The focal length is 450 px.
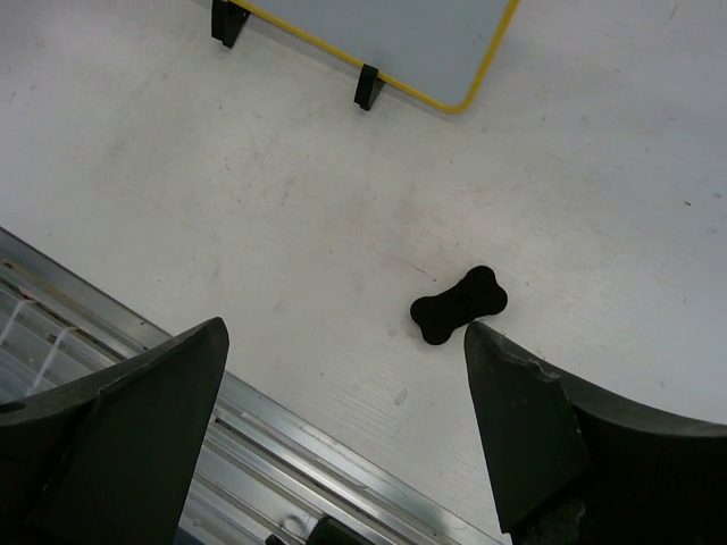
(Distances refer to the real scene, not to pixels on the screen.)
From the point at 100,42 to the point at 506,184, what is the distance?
412 millimetres

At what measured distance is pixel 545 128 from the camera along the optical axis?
0.361 metres

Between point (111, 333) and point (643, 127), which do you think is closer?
point (643, 127)

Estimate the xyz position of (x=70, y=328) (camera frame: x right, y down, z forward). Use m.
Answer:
(-0.279, 0.047, 0.419)

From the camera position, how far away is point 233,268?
39.3cm

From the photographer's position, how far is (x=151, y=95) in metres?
0.419

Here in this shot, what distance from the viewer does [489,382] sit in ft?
0.404

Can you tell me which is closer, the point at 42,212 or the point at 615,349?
the point at 615,349

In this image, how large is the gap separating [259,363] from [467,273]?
0.191m

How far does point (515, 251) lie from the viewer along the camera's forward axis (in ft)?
1.174

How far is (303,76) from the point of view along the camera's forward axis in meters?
0.397

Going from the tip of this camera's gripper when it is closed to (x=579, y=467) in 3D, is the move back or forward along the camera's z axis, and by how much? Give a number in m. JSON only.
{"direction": "back", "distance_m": 0.076}

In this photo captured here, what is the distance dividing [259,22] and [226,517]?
444 millimetres

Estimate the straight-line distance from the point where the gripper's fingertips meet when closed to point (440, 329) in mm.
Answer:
205

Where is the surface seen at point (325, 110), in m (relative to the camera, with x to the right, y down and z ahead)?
(-0.034, -0.149, 0.391)

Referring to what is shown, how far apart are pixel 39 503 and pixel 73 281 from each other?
1.401 ft

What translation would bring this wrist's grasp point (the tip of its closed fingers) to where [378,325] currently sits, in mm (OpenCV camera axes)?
(19, 22, 221)

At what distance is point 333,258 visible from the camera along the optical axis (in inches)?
14.98

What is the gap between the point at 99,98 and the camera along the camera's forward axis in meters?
0.427

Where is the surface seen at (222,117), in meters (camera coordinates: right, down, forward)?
(-0.130, -0.148, 0.406)

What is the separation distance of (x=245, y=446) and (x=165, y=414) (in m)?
0.305

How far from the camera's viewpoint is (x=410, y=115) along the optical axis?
1.244ft

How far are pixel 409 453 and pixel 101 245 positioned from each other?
0.336m

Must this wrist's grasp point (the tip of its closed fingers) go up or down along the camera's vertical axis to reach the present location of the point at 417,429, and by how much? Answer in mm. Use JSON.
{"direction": "down", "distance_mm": 105}

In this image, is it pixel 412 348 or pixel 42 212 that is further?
pixel 42 212
